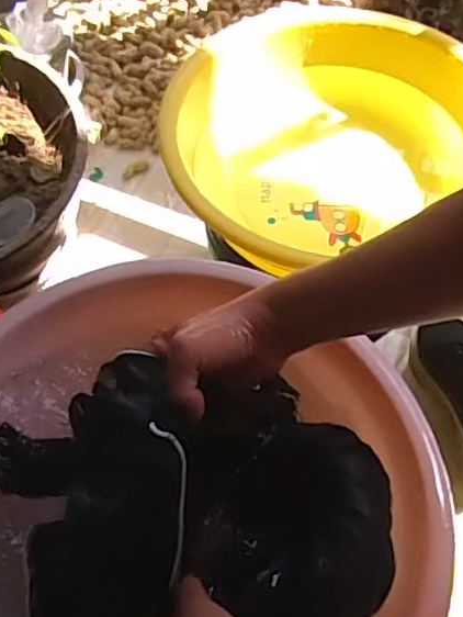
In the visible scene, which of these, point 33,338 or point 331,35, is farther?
point 331,35

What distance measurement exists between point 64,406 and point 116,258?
1.556 feet

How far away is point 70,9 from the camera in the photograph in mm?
1184

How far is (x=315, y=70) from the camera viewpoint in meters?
0.746

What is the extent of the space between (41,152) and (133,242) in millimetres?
200

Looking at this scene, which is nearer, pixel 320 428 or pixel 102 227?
pixel 320 428

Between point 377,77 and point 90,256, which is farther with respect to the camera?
point 90,256

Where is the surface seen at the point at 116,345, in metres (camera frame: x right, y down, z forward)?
(-0.098, 0.031, 0.538)

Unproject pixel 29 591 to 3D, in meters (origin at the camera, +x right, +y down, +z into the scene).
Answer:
(-0.142, 0.198, 0.440)

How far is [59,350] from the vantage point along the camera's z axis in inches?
20.64

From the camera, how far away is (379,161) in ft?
2.454

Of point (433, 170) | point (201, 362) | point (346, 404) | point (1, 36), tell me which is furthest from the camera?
point (1, 36)

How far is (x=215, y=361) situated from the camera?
16.14 inches

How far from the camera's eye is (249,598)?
1.480 ft

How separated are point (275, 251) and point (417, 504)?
231 millimetres

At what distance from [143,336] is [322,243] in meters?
0.234

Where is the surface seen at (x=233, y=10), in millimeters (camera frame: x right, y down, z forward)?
(0, -540, 1188)

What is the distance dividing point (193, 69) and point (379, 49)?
0.212 meters

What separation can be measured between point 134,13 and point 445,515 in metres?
1.050

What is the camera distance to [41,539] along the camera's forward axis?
1.466ft

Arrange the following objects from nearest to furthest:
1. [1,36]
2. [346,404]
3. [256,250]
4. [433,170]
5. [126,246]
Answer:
[346,404] → [256,250] → [433,170] → [1,36] → [126,246]

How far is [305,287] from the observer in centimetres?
40.4

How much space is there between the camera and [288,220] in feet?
2.249
